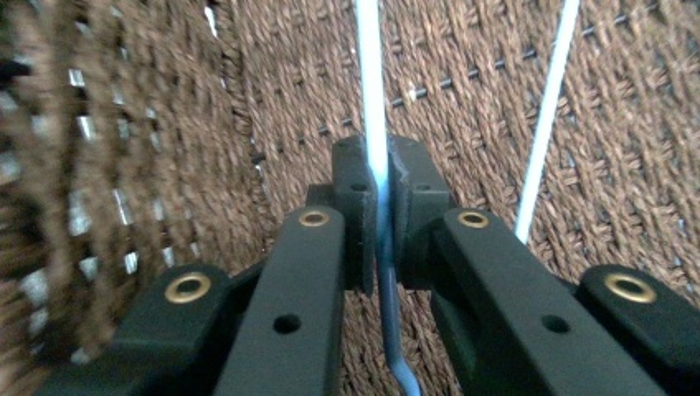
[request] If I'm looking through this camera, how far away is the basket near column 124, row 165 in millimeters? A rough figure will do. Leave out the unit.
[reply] 84
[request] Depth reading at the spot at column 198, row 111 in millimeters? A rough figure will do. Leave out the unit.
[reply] 122
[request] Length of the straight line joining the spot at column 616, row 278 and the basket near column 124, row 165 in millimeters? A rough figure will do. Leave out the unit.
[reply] 105
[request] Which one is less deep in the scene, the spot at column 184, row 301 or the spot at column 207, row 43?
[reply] spot at column 184, row 301
